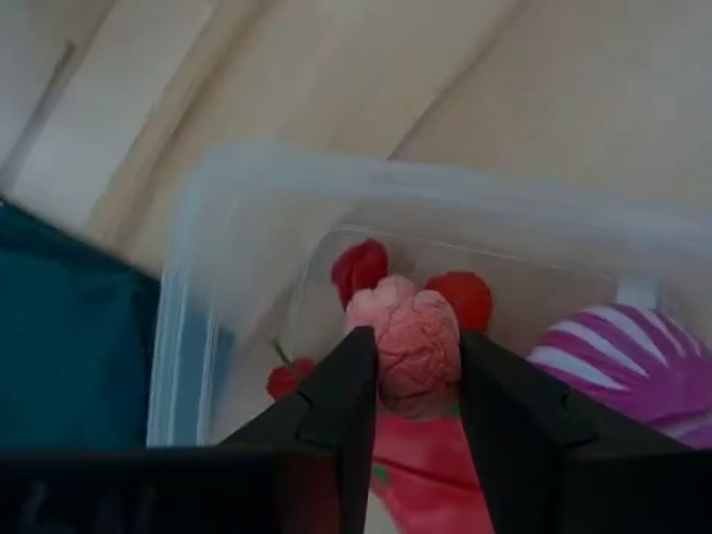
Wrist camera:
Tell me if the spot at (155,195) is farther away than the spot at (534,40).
yes
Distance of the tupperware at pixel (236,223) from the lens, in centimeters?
19.5 cm
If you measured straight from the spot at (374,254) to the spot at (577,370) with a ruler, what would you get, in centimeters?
7.8 cm
